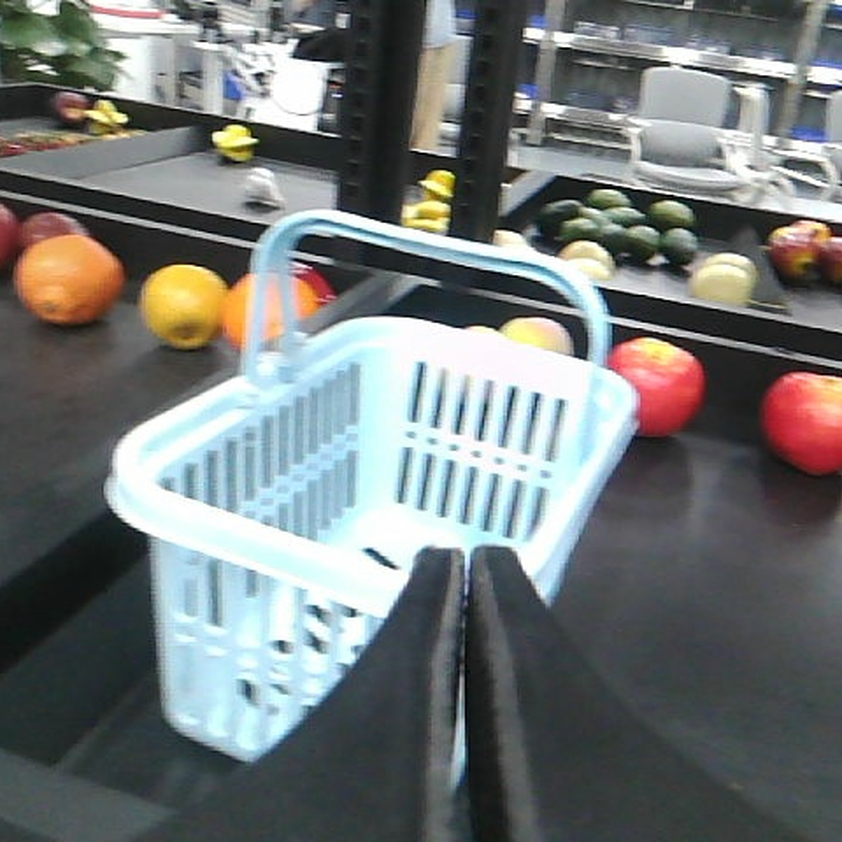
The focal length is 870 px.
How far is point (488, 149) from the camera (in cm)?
92.6
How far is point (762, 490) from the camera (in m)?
0.761
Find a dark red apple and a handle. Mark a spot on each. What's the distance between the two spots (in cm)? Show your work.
Dark red apple: at (839, 255), depth: about 142.7 cm
Handle: at (272, 253), depth: about 43.5 cm
Difference across the image: about 72.2 cm
Depth difference = 142.7 - 43.5 = 99.2 cm
Total distance = sqrt(difference across the image^2 + depth difference^2) = sqrt(72.2^2 + 99.2^2) = 122.7 cm
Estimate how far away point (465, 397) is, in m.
0.616
